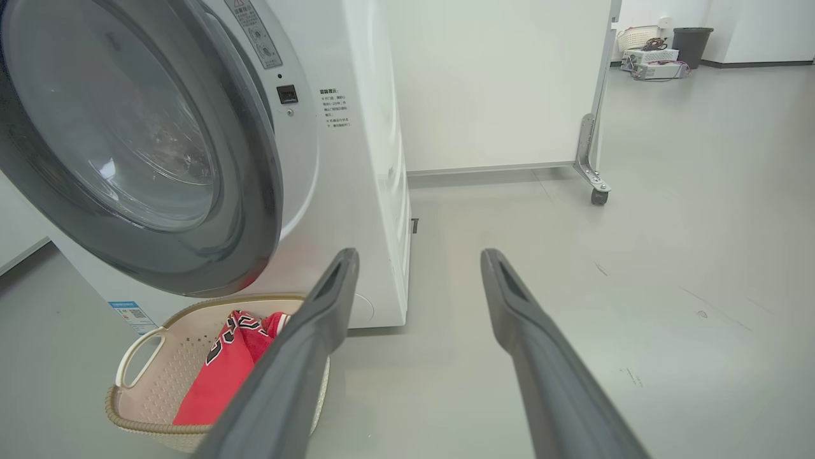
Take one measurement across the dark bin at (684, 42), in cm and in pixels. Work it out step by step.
True size ≈ 24.3 cm
Edges: (673, 38), (704, 50)
Size in pixels = √((704 − 673)² + (50 − 38)²) = 33 px
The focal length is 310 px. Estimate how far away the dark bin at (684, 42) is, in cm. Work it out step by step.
Depth = focal length × true size ÷ size in pixels = 310 × 24.3 ÷ 33 = 228.3 cm
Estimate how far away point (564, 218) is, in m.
0.910
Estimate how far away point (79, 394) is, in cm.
59.6
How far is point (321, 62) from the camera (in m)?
0.349
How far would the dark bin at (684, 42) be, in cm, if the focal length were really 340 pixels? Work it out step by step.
Depth = focal length × true size ÷ size in pixels = 340 × 24.3 ÷ 33 = 250.4 cm
